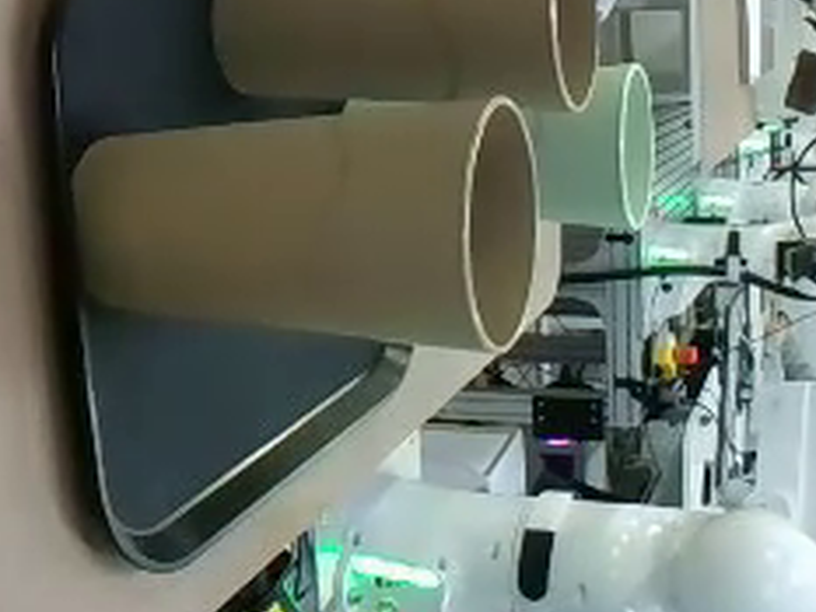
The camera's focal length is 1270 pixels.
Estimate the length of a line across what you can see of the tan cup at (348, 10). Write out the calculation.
Physical size: about 16.4 cm
Edge pixels: (215, 10), (593, 10)
Apparent size = 593 - 215 = 378 px
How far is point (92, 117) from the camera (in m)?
0.458
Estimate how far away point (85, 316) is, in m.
0.444
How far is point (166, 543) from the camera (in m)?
0.502
